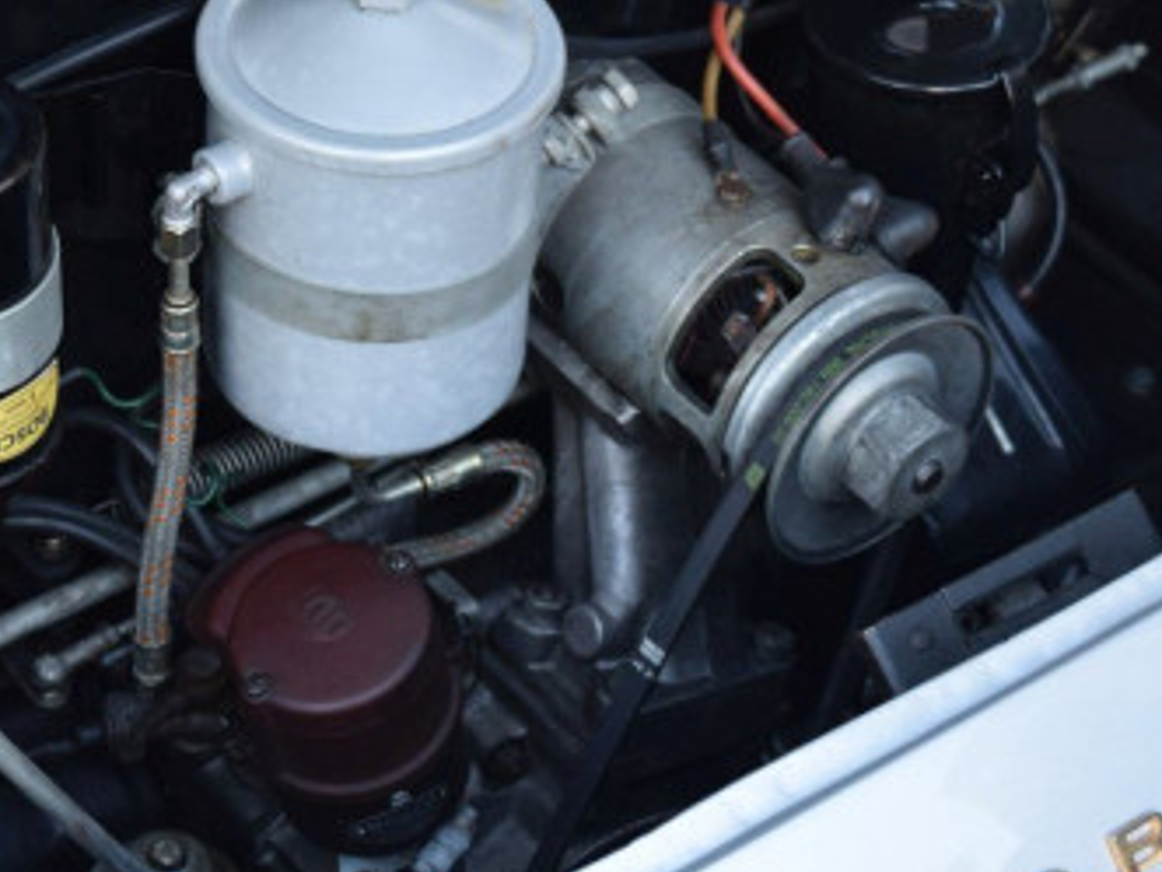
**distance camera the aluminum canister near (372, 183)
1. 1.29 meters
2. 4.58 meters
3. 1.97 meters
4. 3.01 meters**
1

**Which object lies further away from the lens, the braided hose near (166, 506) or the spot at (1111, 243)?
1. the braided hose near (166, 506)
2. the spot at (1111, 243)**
2

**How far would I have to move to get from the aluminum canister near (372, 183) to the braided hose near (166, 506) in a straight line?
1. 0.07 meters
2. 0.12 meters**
2

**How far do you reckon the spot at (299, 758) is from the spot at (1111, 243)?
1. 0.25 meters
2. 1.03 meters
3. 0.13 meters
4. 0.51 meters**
4

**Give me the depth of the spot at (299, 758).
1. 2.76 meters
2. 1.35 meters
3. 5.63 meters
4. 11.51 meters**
2

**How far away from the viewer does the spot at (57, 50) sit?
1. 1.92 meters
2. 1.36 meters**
2

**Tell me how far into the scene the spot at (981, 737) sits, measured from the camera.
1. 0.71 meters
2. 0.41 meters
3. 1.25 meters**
3

